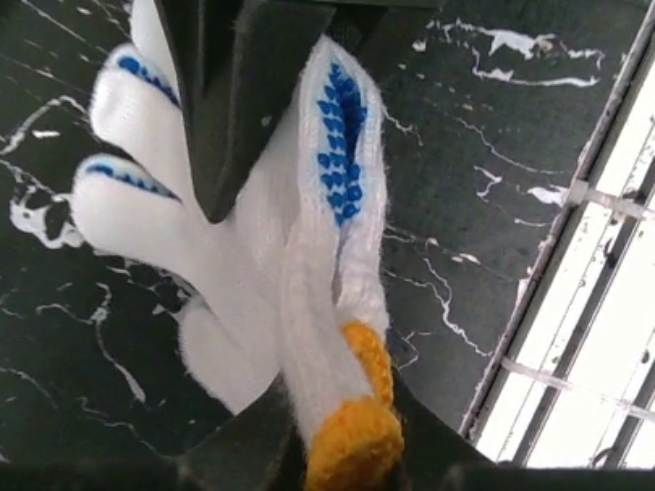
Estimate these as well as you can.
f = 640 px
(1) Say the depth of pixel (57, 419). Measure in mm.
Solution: about 261 millimeters
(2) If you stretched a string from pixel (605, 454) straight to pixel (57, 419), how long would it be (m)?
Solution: about 0.215 meters
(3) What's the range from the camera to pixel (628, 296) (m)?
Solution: about 0.220 meters
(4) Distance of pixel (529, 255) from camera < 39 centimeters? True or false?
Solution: true
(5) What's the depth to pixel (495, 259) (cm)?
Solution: about 22.9 centimeters
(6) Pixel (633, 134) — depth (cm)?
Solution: about 22.2 centimeters
